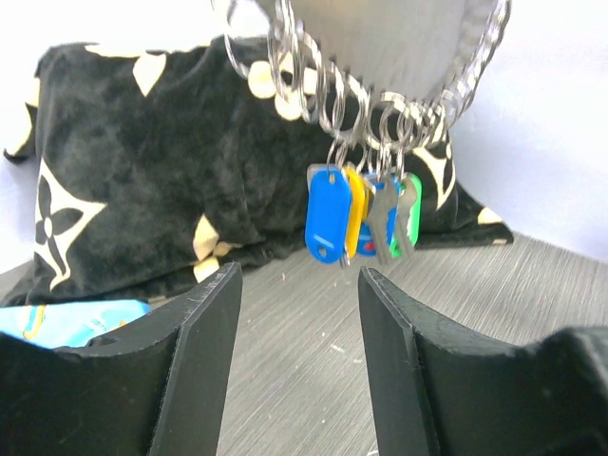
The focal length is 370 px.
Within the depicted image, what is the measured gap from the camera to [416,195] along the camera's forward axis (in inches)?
7.64

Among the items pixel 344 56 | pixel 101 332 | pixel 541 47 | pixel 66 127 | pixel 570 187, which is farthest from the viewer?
pixel 570 187

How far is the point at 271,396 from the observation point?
371 millimetres

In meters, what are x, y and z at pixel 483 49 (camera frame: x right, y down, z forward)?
(0.093, -0.094, 0.193)

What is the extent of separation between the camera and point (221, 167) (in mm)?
446

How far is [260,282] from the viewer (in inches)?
20.00

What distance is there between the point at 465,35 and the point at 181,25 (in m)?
0.588

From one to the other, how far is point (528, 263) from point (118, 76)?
61.3 centimetres

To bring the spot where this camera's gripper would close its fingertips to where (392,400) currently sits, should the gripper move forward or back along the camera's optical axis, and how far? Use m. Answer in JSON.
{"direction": "back", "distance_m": 0.058}

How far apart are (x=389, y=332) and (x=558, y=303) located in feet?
1.639

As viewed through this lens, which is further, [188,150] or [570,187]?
[570,187]

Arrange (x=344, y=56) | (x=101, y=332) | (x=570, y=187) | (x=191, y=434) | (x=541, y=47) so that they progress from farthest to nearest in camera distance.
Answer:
(x=570, y=187) > (x=541, y=47) > (x=101, y=332) > (x=344, y=56) > (x=191, y=434)

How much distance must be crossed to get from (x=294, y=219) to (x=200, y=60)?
24.1 cm

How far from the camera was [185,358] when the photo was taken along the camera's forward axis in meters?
0.078

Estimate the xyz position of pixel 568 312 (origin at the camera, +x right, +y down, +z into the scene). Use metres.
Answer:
(0.335, 0.105, 0.468)

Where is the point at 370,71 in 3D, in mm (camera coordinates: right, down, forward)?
(25, -61, 143)

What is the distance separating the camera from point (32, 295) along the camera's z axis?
0.439 metres

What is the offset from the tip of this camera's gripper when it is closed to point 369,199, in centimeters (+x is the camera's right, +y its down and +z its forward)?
(3.2, -3.0, 2.0)

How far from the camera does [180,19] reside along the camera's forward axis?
2.069ft

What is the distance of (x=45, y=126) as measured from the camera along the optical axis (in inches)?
17.66

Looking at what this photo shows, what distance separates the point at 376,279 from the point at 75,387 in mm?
95

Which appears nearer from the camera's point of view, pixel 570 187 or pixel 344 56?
pixel 344 56

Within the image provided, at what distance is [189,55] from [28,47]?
22.0 cm

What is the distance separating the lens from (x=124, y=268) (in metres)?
0.451

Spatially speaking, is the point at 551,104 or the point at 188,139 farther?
the point at 551,104

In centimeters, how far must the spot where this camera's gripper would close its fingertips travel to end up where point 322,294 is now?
35.0

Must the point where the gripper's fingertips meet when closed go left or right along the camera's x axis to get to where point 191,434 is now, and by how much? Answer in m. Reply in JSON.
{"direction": "left", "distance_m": 0.023}
